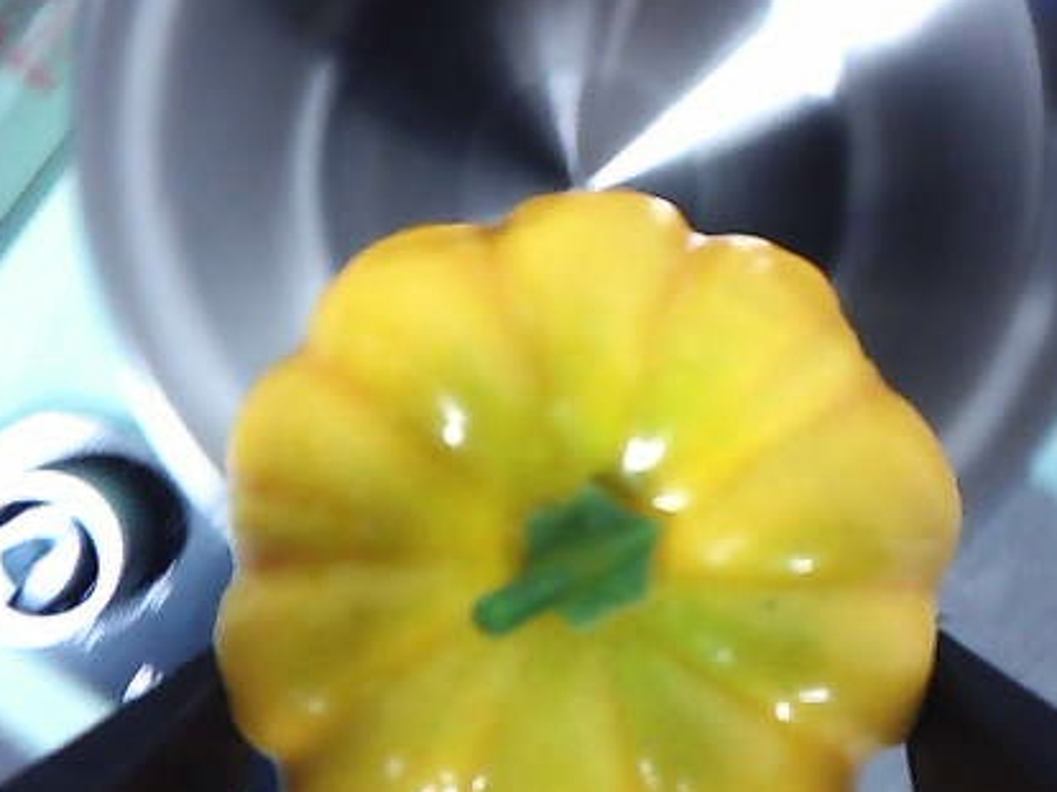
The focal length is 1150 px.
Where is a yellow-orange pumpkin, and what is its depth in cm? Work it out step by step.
Position in the image: (580, 563)
Edges: (240, 416), (910, 718)
Size in pixels = √((910 − 240)² + (718 − 416)²) = 735 px
Physical size ≈ 7.0 cm
Distance from the camera = focal length × physical size ÷ size in pixels = 1150 × 7.0 ÷ 735 = 11.0 cm
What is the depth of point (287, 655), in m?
0.105
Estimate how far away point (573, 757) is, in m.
0.102
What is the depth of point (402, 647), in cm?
10.6
